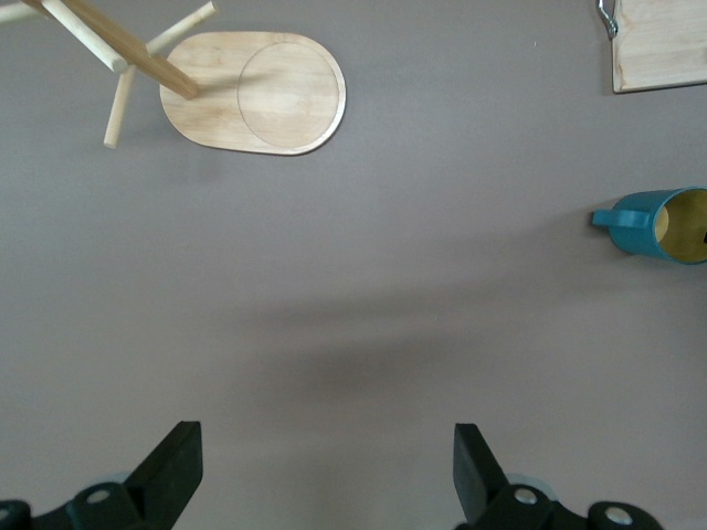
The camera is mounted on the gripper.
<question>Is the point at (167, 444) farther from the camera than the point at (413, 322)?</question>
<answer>no</answer>
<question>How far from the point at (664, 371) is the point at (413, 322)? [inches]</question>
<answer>13.3 inches</answer>
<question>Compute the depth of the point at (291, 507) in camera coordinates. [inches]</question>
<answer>23.3 inches</answer>
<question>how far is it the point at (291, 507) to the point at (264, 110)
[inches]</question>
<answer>20.7 inches</answer>
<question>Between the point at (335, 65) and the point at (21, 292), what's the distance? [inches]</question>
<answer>19.1 inches</answer>
